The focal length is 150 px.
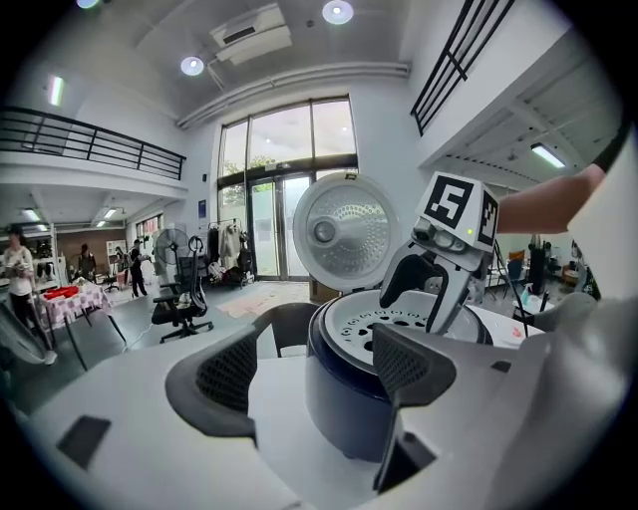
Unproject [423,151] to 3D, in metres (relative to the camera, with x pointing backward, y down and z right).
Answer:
(-2.479, -2.150, 2.218)

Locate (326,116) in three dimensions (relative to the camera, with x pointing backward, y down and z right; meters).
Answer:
(-3.332, -3.787, 0.222)

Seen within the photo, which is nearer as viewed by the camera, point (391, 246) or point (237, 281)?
point (391, 246)

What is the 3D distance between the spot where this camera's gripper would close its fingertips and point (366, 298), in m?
0.223

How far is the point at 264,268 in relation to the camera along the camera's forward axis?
4.085 meters

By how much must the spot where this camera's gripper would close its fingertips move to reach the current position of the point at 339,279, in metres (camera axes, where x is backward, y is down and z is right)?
(-0.237, 0.008, 0.041)

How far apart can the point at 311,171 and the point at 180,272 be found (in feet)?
15.098

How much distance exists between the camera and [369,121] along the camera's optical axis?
2930 mm

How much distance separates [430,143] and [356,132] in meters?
1.719

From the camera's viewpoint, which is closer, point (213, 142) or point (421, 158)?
point (421, 158)

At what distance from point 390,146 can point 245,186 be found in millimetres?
3873

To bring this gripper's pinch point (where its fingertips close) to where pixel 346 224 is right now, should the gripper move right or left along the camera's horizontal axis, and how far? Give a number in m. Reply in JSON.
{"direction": "right", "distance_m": 0.058}

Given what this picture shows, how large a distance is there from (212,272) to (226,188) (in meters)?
2.544

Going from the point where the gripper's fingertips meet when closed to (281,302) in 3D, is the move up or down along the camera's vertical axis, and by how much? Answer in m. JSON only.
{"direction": "down", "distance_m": 0.885}

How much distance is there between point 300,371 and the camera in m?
0.377

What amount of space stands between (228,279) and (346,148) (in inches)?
178.02

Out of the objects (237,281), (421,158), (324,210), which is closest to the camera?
(324,210)

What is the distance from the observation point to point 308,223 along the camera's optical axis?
34.6 centimetres

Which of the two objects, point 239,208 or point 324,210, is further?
point 239,208

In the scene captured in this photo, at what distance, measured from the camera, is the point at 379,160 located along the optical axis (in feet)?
9.974

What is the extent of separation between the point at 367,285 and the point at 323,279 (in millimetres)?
105

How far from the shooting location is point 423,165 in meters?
2.735

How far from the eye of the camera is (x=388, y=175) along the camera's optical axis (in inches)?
120.05

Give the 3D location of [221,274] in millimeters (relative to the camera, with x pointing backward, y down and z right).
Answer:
(-3637, 573, -2581)

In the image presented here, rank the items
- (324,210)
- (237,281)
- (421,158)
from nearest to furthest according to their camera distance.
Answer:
(324,210), (421,158), (237,281)

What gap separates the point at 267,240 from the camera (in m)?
3.974

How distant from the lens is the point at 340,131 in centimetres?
333.6
